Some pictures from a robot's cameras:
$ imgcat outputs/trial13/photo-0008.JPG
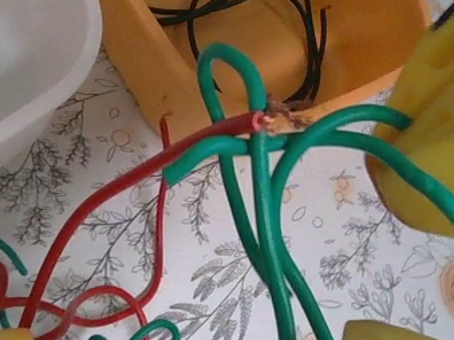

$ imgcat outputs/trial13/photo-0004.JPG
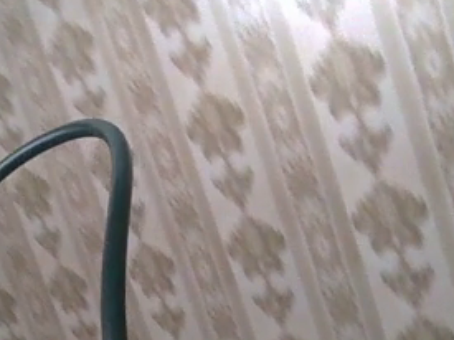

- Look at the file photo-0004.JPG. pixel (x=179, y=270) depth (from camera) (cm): 73.9
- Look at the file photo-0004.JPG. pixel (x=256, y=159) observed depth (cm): 67.0
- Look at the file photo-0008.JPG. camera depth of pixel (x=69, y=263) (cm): 21.6
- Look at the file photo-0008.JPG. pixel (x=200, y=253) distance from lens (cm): 24.3
